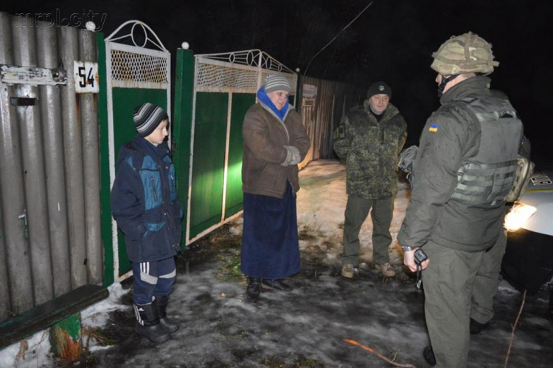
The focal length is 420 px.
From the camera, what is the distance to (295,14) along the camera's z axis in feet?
55.7

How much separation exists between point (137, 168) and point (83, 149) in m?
0.81

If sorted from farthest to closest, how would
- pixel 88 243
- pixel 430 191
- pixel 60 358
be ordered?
pixel 88 243 > pixel 60 358 > pixel 430 191

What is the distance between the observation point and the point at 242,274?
4.68 m

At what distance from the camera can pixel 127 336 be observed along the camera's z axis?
3430 millimetres

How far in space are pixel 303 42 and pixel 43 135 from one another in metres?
15.0

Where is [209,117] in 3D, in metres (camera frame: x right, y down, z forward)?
(-0.84, -0.83, 5.33)

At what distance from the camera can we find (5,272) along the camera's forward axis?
9.83ft

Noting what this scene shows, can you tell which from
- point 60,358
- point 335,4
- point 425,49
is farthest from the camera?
point 425,49

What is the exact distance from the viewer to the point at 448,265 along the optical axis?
105 inches

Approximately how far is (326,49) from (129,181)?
16677 mm

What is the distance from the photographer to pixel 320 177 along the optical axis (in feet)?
29.0

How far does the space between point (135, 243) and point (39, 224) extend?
0.74 metres

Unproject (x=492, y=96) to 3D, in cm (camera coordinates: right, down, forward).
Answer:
(135, -55, 265)

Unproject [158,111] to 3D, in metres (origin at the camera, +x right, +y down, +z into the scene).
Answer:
(-0.87, -0.53, 3.15)

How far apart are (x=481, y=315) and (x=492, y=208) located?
141 centimetres

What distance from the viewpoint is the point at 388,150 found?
4.59 metres

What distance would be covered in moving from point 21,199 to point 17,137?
43cm

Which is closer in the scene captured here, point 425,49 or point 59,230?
point 59,230

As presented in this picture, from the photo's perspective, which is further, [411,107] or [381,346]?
[411,107]

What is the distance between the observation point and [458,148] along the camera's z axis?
8.01 feet

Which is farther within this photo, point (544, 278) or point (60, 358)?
point (544, 278)

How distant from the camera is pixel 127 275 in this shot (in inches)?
171
